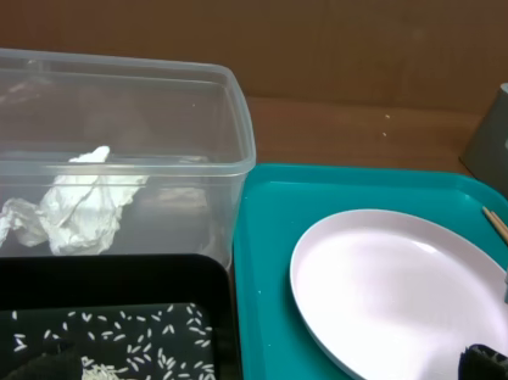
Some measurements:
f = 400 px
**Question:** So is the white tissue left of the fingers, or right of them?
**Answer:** Left

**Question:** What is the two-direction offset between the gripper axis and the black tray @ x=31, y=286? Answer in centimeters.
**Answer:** 15.5 centimeters to the left; 7.8 centimeters down

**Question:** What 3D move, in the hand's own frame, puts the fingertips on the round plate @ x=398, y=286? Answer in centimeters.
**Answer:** 10.5 centimeters to the right; 12.1 centimeters down; 19.9 centimeters forward

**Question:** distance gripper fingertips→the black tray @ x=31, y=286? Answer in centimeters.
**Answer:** 22.2 centimeters

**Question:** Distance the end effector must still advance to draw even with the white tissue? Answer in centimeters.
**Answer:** 16.1 centimeters

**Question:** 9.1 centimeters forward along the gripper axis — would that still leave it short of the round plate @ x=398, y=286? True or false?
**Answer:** True

